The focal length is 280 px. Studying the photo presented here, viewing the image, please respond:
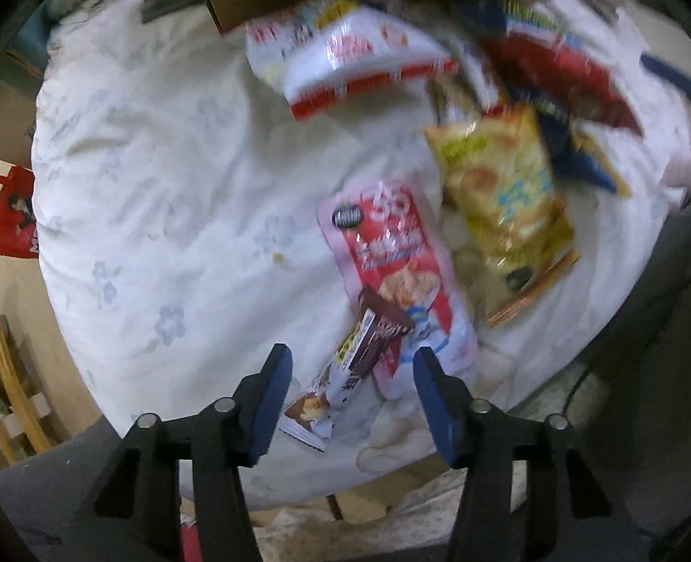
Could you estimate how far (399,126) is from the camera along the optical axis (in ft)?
0.455

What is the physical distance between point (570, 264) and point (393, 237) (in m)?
0.115

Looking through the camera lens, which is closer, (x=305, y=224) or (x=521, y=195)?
(x=521, y=195)

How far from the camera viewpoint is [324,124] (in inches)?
5.32

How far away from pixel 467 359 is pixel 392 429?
5.8cm

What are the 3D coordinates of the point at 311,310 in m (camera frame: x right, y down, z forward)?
(-0.017, 0.015, 0.137)

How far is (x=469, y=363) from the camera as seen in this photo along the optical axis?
0.142 m

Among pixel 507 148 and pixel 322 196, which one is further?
pixel 322 196

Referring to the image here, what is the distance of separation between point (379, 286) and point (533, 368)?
0.401 feet

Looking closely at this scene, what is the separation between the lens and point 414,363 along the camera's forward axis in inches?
4.36

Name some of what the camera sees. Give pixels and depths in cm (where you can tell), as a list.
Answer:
- red bag [11,213]
- pink packet [395,262]: 13.7 cm
- chocolate bar [350,361]: 12.7 cm

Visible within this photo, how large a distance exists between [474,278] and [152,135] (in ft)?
0.705

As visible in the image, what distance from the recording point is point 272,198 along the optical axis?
0.134m

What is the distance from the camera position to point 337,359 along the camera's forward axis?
133mm

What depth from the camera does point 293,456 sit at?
0.451 feet

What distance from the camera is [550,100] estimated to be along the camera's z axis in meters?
0.105

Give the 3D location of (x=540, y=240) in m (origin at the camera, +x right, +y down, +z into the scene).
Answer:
(0.093, -0.019, 0.108)

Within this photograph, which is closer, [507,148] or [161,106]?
[507,148]
